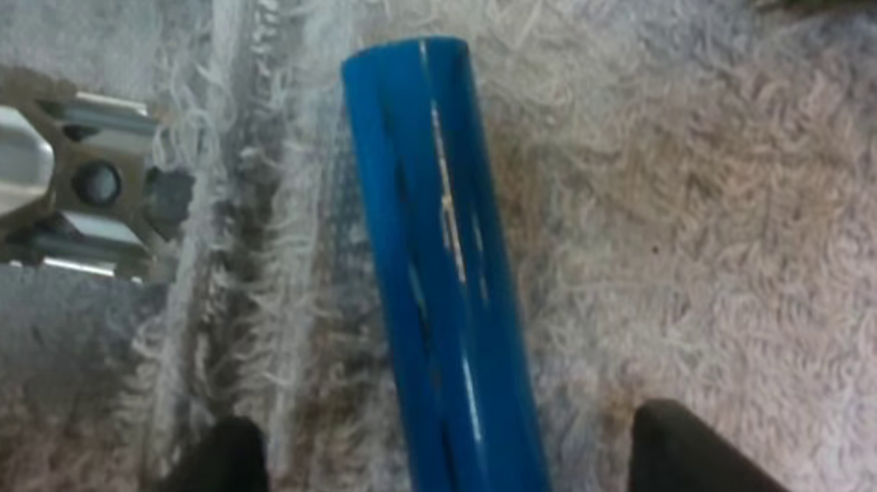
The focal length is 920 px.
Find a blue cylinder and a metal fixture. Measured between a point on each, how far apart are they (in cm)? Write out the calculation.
Blue cylinder: pixel (479, 468), depth ≈ 11.4 cm
Metal fixture: pixel (33, 171), depth ≈ 11.8 cm
Gap in the image plane ≈ 6.8 cm
Depth gap = 11.8 − 11.4 = 0.4 cm
Distance = √(gap in the image plane² + depth gap²) = √(6.8² + 0.4²) = 6.8 cm
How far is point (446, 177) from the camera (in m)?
0.12
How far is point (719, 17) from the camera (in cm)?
13.1
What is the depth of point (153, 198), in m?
0.13
